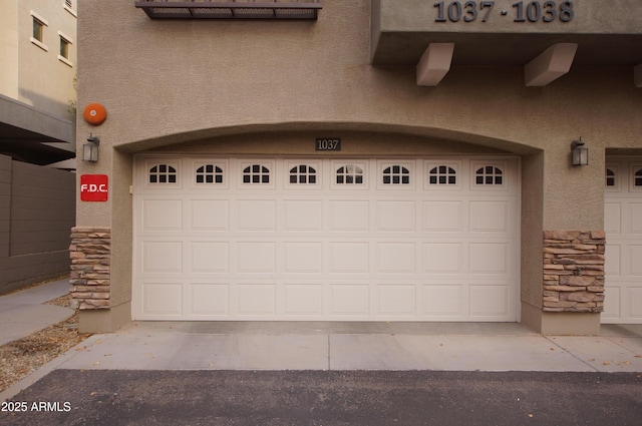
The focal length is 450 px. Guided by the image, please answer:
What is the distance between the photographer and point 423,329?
621cm

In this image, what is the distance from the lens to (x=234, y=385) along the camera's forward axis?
4383mm

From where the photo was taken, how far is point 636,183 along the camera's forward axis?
654cm

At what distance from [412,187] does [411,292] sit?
152cm

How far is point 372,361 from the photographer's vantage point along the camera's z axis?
4988mm

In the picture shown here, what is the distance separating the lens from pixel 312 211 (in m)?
6.53

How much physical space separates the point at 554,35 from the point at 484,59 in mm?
868

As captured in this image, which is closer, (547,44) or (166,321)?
(547,44)

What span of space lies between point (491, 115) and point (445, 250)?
1.97 m

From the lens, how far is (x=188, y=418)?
148 inches

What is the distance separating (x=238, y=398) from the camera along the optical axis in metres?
4.12

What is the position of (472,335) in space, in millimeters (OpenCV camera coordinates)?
(2006, 1615, 5934)

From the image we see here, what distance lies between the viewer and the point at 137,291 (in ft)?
21.3

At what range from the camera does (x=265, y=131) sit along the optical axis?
630 centimetres

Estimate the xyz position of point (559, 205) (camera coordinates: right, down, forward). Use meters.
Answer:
(3.12, -0.09, 5.89)

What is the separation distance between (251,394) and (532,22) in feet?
15.9

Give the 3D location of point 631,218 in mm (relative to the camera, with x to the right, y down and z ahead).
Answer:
(4494, 73, 6508)

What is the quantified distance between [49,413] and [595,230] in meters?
6.41

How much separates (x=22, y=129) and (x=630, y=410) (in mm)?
11631

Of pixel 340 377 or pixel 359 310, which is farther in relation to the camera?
pixel 359 310

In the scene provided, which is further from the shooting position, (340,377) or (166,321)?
(166,321)
